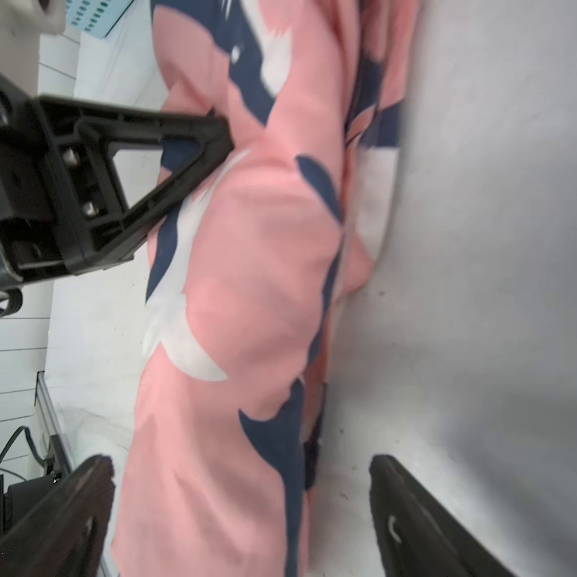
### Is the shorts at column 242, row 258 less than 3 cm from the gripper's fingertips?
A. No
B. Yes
A. No

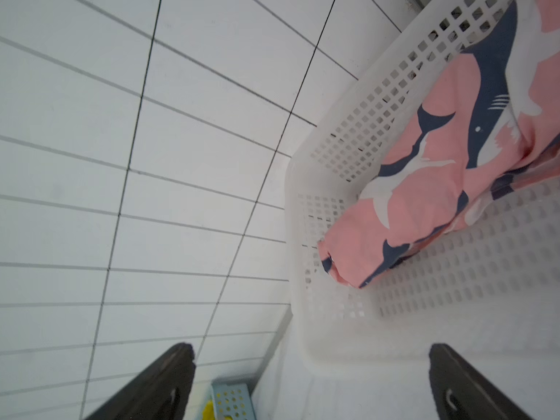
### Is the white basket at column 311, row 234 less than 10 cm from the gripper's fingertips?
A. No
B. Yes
A. No

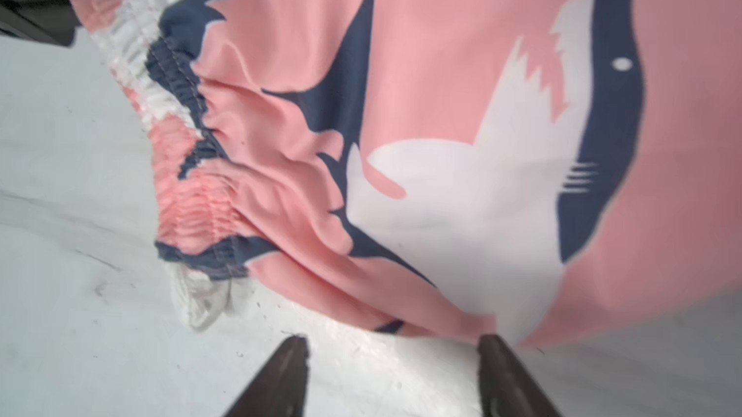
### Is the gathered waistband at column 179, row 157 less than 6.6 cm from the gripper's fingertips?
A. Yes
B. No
B. No

